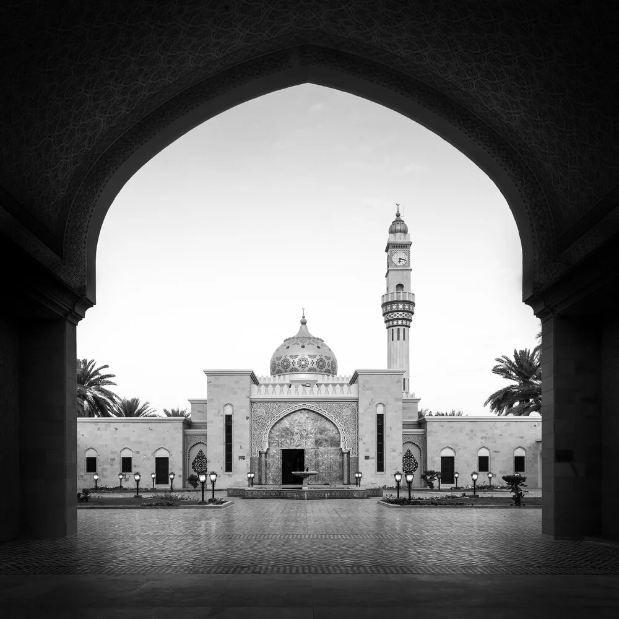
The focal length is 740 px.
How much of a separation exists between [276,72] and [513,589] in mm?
6588

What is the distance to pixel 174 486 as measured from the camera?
27.6 metres

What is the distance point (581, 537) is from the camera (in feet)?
30.0

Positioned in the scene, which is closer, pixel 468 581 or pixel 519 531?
pixel 468 581

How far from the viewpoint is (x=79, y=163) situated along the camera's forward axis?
9180 millimetres

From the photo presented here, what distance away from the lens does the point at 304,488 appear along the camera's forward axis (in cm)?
2205

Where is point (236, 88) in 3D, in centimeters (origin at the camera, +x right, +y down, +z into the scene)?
(-92, -279, 929)

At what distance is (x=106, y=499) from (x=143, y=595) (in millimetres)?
14136

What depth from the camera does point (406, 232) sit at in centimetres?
3581

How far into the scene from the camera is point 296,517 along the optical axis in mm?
13086

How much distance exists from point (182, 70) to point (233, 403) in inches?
795

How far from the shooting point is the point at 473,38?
8.23 metres

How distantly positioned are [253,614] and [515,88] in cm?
652

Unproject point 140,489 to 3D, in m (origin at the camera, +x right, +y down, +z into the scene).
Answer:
(-6.02, 6.42, 26.28)

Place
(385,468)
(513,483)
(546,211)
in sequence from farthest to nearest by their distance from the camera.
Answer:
(385,468)
(513,483)
(546,211)

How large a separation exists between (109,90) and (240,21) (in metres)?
1.73

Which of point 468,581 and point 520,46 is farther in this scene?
point 520,46

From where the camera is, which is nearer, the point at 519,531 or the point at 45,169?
the point at 45,169

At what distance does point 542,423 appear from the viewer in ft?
32.2

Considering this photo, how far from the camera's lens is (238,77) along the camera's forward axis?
362 inches

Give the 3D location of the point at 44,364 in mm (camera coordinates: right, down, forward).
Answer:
(-3360, 694, 9328)

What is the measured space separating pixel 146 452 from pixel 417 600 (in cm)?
2381

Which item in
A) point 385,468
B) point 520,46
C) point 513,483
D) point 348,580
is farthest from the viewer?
point 385,468
